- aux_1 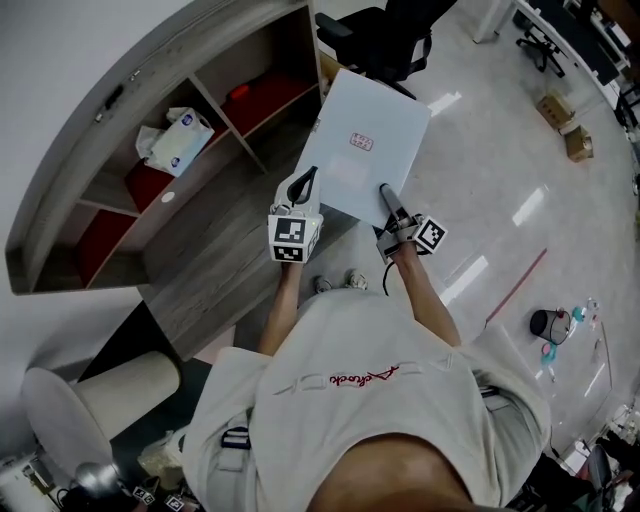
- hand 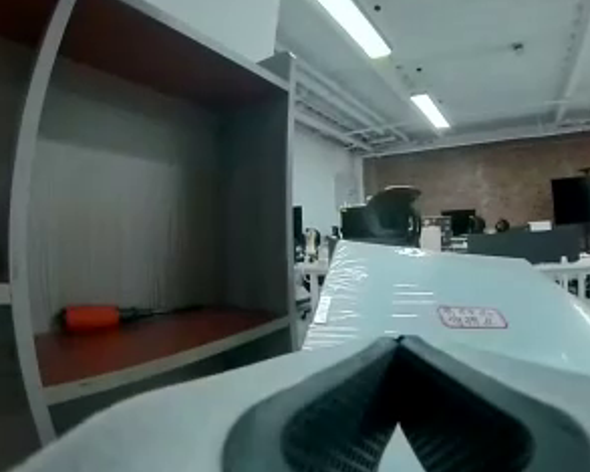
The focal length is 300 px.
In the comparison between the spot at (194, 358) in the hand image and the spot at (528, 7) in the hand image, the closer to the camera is the spot at (194, 358) in the hand image.
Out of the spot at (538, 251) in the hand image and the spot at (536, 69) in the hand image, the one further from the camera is the spot at (536, 69) in the hand image.
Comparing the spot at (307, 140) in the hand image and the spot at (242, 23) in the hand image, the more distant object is the spot at (307, 140) in the hand image.
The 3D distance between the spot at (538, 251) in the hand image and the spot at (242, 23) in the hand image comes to 2.15 meters.
